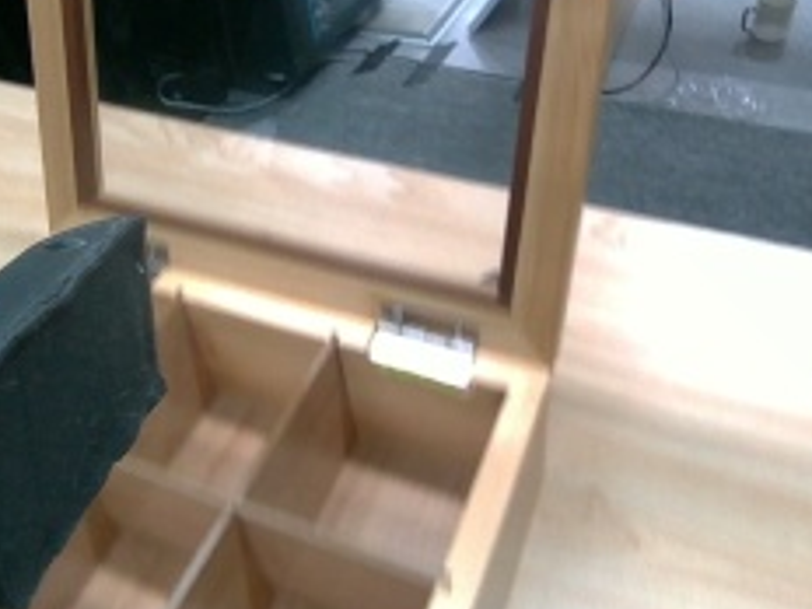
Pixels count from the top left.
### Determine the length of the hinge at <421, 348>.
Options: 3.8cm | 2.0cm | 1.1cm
3.8cm

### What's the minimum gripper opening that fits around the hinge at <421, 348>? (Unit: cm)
2.2cm.

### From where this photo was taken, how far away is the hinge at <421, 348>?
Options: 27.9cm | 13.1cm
27.9cm

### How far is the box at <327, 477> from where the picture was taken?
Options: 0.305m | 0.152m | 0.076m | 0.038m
0.305m

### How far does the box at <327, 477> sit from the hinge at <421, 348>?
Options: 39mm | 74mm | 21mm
74mm

